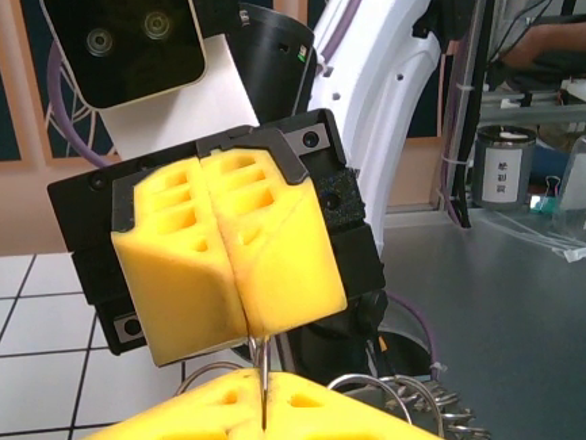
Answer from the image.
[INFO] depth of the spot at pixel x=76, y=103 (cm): 68.2
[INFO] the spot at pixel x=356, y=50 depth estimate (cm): 35.3
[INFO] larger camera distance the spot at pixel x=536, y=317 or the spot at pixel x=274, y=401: spot at pixel x=536, y=317
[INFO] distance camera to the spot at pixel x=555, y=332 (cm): 60.1
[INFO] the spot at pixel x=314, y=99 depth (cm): 34.4
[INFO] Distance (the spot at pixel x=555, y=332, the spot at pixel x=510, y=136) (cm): 30.9
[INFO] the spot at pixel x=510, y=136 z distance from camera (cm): 79.1
